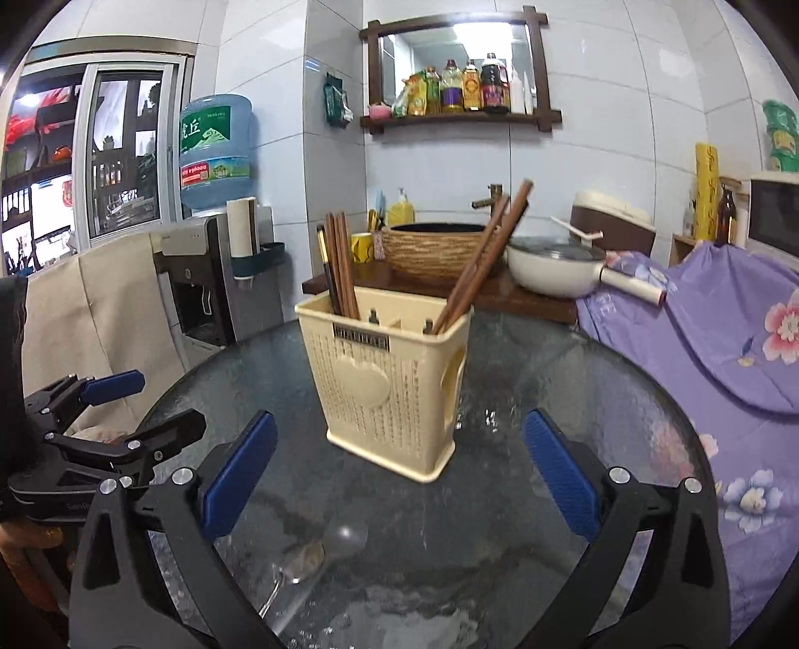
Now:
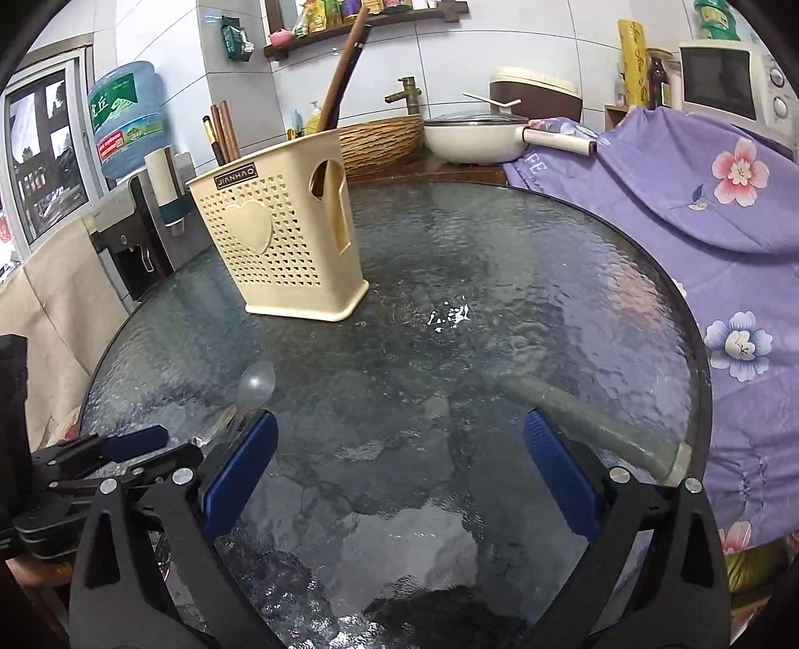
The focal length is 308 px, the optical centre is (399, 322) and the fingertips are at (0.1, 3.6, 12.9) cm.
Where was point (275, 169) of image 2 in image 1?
[412, 355]
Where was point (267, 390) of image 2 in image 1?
[358, 543]
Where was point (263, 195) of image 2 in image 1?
[389, 369]
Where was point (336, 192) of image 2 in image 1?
[456, 376]
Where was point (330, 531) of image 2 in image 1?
out of view
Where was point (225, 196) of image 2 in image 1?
[342, 346]
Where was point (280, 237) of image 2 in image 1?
[394, 406]
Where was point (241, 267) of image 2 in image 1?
[338, 405]
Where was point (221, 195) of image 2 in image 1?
[337, 343]
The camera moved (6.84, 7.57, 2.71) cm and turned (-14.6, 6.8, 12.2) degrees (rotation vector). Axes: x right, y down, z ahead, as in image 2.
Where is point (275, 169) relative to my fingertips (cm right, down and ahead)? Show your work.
Match in image 1: (412, 355)
Lens distortion: too large to triangulate
Estimated depth ~ 18.2 cm
Right of the camera ~ -8.5 cm
Down from the camera ~ -10.5 cm
From the fingertips = (right, down, depth) - fingertips = (-8.5, -10.5, 18.2) - (0.1, 3.6, 12.9) = (-8.6, -14.1, 5.3) cm
Would closing now pinch that exact spot? no
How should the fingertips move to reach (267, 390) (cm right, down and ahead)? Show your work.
Match in image 1: (358, 543)
Lens distortion: too large to triangulate
Estimated depth ~ 21.6 cm
Right of the camera ~ -10.0 cm
Down from the camera ~ 5.2 cm
From the fingertips = (right, down, depth) - fingertips = (-10.0, 5.2, 21.6) - (0.1, 3.6, 12.9) = (-10.1, 1.6, 8.7) cm
Would closing now pinch that exact spot? no
